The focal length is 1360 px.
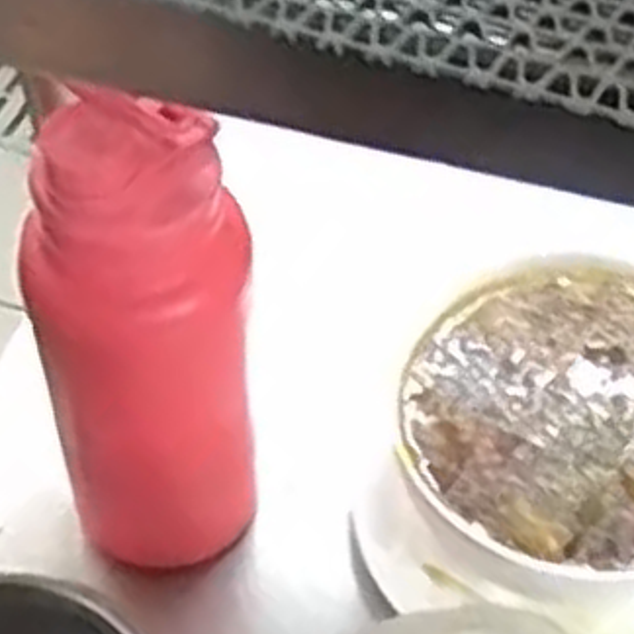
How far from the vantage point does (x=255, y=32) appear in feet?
0.83

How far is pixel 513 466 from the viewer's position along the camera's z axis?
0.61 meters

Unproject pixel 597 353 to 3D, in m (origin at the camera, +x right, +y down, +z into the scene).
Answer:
(0.133, 0.017, 0.640)

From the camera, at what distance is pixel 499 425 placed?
618mm

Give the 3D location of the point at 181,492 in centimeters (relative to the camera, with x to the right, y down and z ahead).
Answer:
(-5.9, 7.6, 59.9)

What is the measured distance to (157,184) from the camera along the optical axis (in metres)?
0.48

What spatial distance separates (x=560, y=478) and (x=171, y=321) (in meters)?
0.20

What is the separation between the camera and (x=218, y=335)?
54.7 cm

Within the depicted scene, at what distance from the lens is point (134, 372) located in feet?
1.79

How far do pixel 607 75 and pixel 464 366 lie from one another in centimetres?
39.8

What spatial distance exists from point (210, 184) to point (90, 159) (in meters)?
0.05

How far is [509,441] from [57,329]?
0.21 meters

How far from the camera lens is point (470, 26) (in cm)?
24.8

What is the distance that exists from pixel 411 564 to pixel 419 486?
55mm

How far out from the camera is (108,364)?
1.798 feet

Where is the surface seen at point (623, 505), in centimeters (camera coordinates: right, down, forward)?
(13.6, 8.4, 59.7)

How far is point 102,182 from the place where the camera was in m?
0.47
